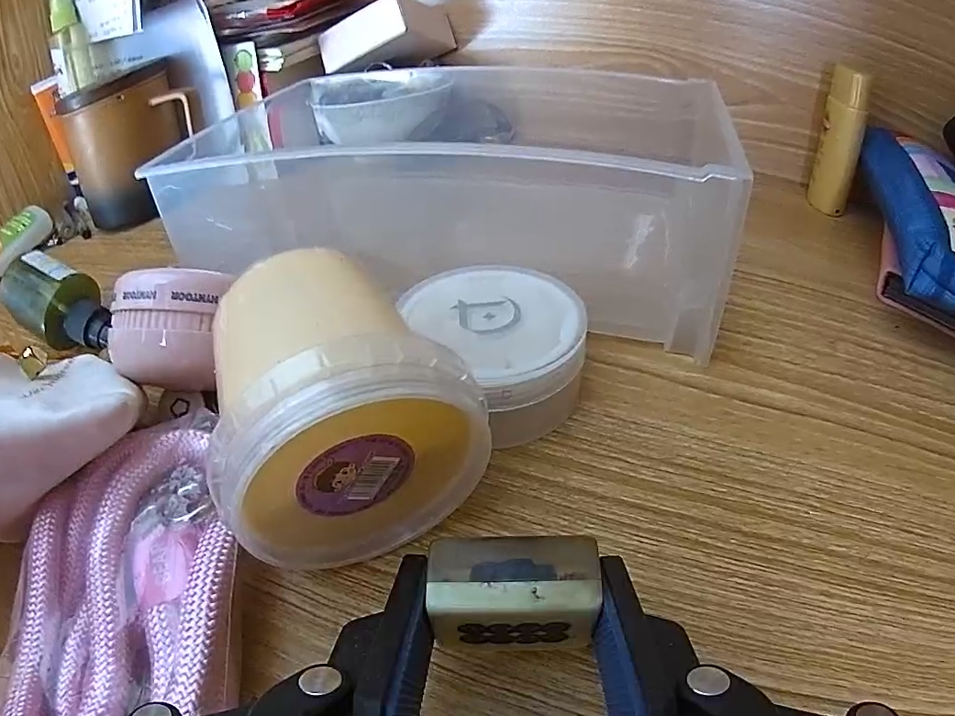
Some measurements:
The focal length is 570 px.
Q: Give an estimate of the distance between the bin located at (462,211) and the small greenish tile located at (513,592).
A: Somewhere around 13.8 cm.
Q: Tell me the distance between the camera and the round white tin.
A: Approximately 17.3 cm.
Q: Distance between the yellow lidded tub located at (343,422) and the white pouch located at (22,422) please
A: About 10.5 cm.
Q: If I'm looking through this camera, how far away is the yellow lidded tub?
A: It's about 10.6 cm away.
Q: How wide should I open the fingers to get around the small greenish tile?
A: Best guess: 2.3 cm.
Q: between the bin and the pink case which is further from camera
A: The bin.
